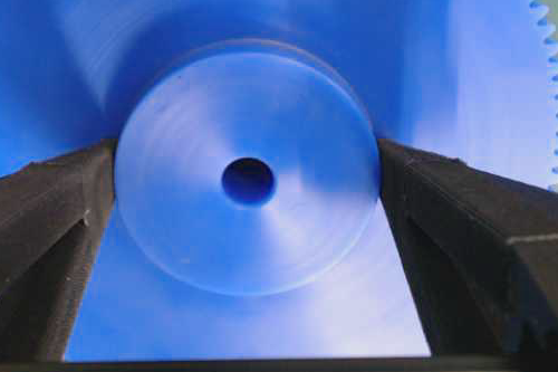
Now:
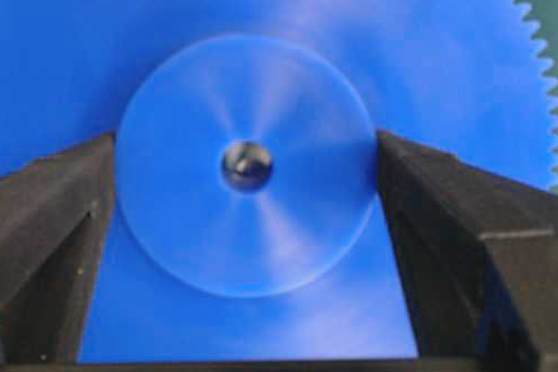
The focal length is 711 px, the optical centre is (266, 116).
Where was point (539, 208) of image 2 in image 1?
on the gripper
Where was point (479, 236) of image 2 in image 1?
on the gripper
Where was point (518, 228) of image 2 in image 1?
on the gripper
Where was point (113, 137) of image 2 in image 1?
moved
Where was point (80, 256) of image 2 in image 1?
on the gripper
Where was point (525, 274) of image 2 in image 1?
on the gripper
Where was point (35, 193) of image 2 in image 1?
on the gripper
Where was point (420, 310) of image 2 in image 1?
on the gripper
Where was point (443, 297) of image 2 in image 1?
on the gripper
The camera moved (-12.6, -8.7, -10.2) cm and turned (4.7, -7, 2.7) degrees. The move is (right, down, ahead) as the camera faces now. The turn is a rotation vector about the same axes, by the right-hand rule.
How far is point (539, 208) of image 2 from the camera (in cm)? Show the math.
Same point in image 1: it moves with the camera, so can't triangulate
Depth by eye ≈ 10.9 cm
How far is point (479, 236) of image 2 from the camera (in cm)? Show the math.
Same point in image 1: it moves with the camera, so can't triangulate
Depth by eye ≈ 10.2 cm
